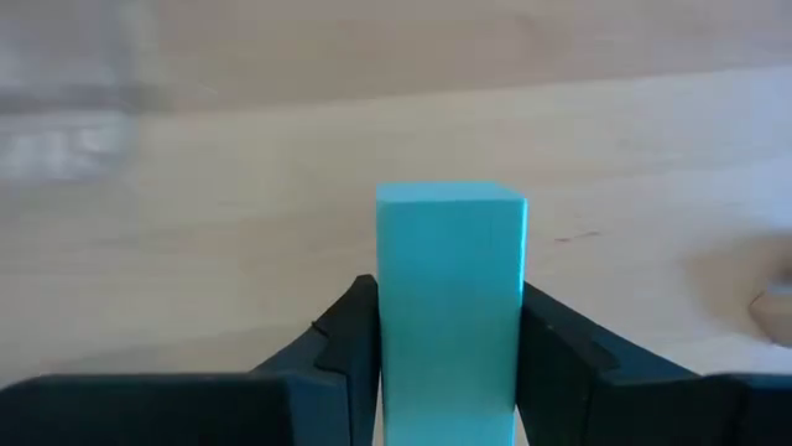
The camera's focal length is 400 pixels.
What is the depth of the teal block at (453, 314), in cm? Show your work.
Physical span: about 2.9 cm
Edge pixels: (380, 314), (519, 314)
Span in the image = 519 - 380 = 139 px
Distance from the camera = focal length * physical span / span in the image = 400 * 2.9 / 139 = 8.3 cm
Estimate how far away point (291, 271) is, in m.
0.184
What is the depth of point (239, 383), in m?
0.036
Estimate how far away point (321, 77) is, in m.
0.178
